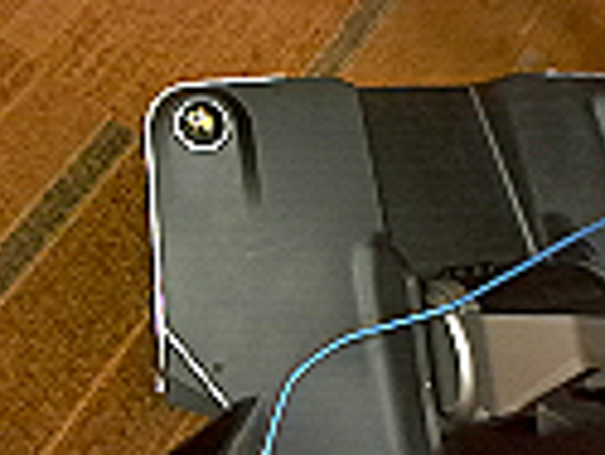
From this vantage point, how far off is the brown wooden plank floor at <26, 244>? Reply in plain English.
The brown wooden plank floor at <26, 244> is at a depth of 26.3 inches.
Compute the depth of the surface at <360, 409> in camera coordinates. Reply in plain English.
Measured from the camera, the surface at <360, 409> is 15.1 inches away.
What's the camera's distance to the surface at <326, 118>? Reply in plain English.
The z-distance from the camera to the surface at <326, 118> is 18.5 inches.
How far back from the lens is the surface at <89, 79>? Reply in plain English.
Relative to the camera, the surface at <89, 79> sits at a depth of 28.3 inches.
